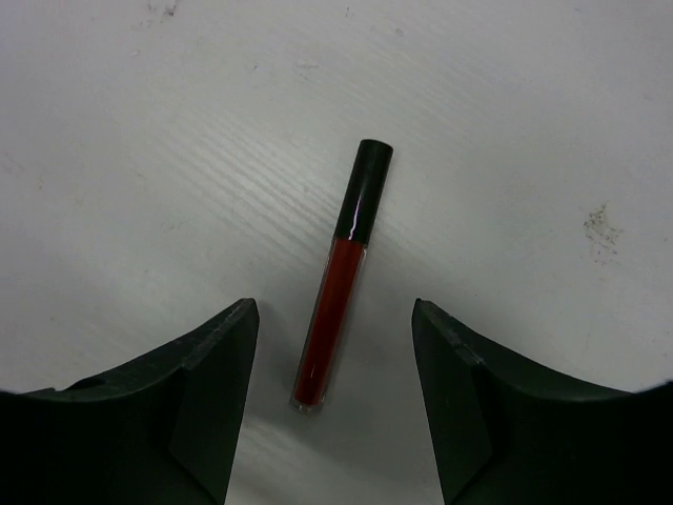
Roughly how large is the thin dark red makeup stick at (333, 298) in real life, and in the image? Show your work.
True size: about 10.6 cm
Opposite edges: (302, 412), (378, 141)
Size in the image = sqrt((378 - 302)^2 + (412 - 141)^2) = 281 px
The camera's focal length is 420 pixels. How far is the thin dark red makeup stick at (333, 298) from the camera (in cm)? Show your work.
Depth = focal length * true size / size in the image = 420 * 10.6 / 281 = 15.8 cm
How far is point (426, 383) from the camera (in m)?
0.130
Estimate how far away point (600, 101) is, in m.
0.163
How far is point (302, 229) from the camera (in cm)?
16.1
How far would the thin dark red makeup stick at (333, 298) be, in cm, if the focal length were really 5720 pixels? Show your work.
Depth = focal length * true size / size in the image = 5720 * 10.6 / 281 = 215.8 cm
